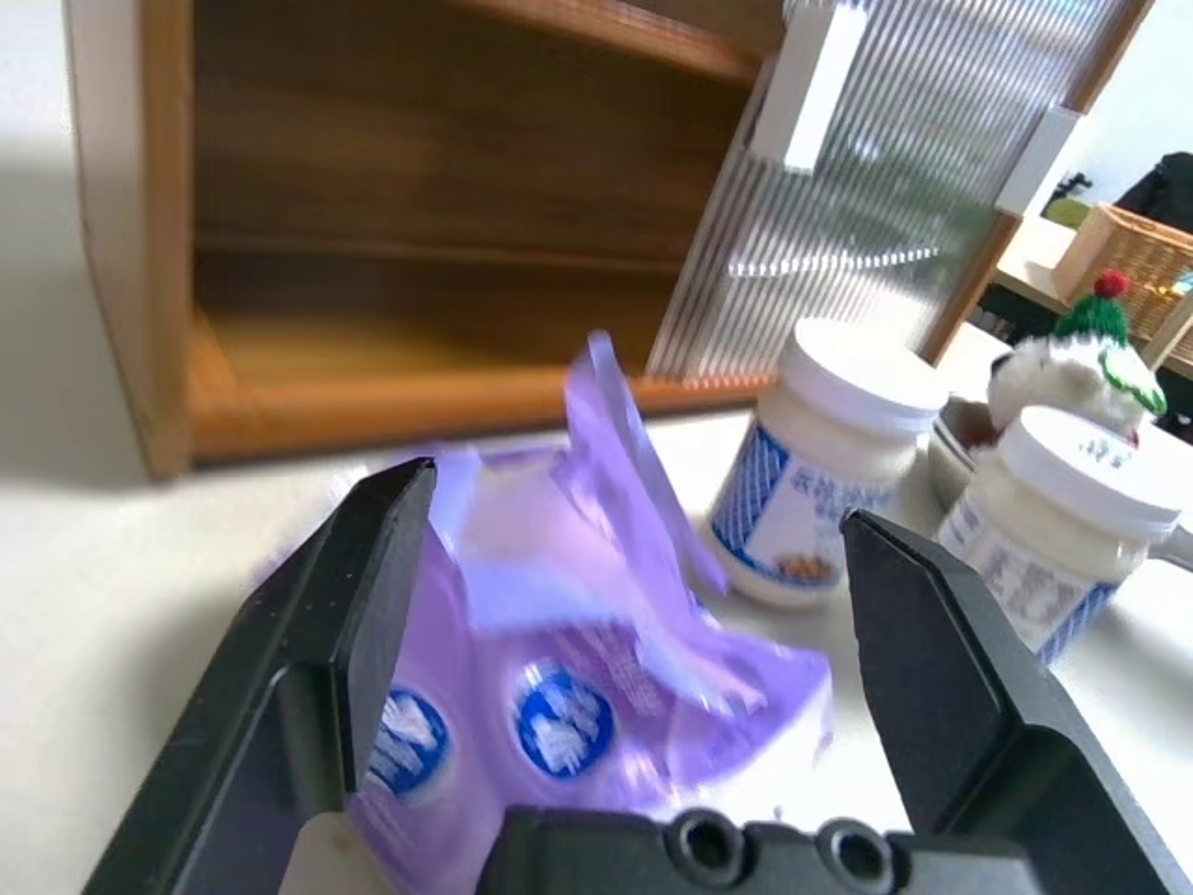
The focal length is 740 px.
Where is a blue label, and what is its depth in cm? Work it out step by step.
Location: (565, 718)
Edges: (529, 691), (598, 759)
Size in the image = sqrt((598 - 529)^2 + (759 - 691)^2) = 97 px
True size: about 2.0 cm
Depth = focal length * true size / size in the image = 740 * 2.0 / 97 = 15.3 cm
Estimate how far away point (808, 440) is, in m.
0.246
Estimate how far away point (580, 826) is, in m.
0.061
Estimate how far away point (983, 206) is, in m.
0.413
